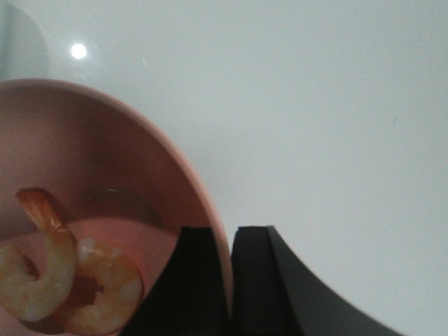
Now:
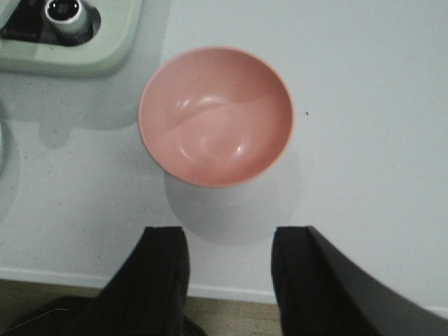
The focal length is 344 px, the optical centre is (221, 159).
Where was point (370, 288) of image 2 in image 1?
on the gripper
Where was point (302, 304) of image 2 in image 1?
on the gripper
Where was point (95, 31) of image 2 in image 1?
out of view
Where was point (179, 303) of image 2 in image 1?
on the gripper
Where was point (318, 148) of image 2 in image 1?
out of view
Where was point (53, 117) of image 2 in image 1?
out of view
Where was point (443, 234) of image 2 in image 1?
out of view
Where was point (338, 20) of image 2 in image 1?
[283, 165]
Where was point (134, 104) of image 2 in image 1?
out of view
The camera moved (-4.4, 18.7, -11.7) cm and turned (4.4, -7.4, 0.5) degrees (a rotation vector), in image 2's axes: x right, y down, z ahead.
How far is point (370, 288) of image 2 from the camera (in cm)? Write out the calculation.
Match in image 1: it moves with the camera, so can't triangulate
Depth ≈ 7.7 cm
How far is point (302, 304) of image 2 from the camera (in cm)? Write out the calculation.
Match in image 1: it moves with the camera, so can't triangulate
Depth ≈ 7.7 cm
